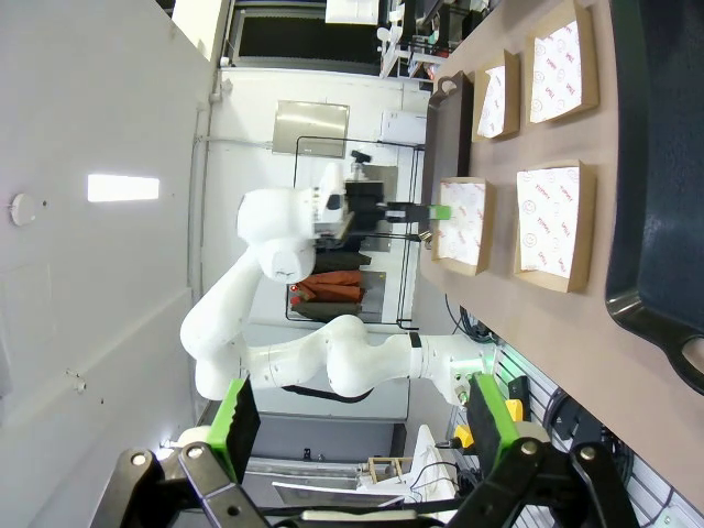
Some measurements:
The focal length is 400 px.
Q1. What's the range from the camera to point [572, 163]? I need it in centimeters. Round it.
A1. 39 centimeters.

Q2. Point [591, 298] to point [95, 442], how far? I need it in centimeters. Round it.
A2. 297 centimeters.

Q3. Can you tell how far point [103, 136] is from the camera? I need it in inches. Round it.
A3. 86 inches.

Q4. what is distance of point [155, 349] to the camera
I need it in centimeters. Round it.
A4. 328 centimeters.

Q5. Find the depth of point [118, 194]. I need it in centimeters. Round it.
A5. 248 centimeters.

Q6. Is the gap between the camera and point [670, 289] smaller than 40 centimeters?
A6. Yes.

